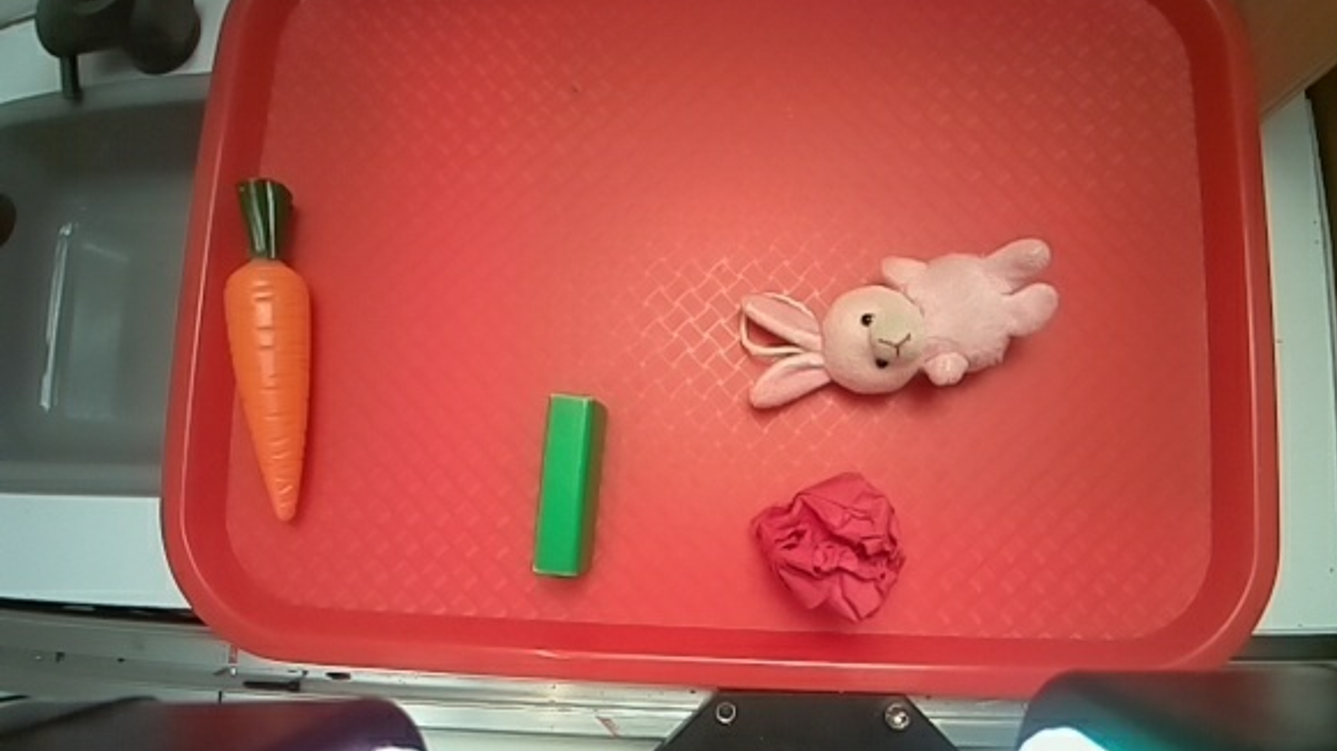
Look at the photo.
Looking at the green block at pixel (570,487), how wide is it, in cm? About 2.0 centimetres across.
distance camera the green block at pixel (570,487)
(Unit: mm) I'd say 267 millimetres.
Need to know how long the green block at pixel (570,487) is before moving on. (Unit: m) Maybe 0.063 metres.
